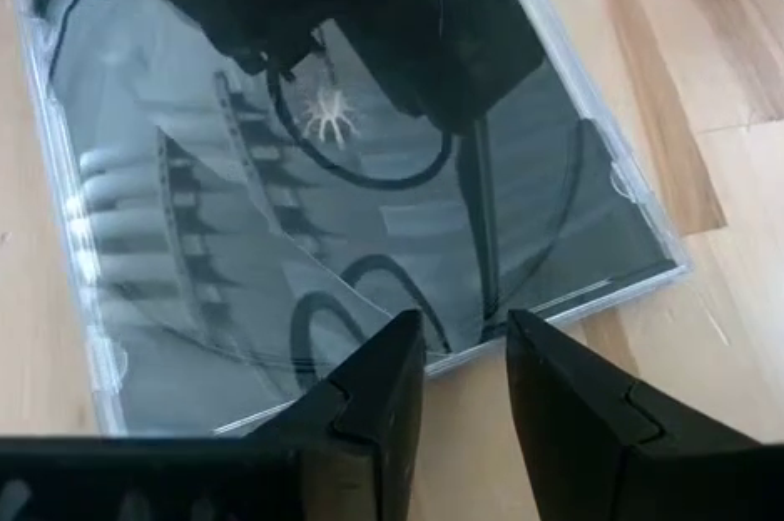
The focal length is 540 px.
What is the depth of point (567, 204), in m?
0.12
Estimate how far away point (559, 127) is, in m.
0.13
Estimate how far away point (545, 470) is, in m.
0.08
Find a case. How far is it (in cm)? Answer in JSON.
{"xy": [338, 152], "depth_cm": 13.0}
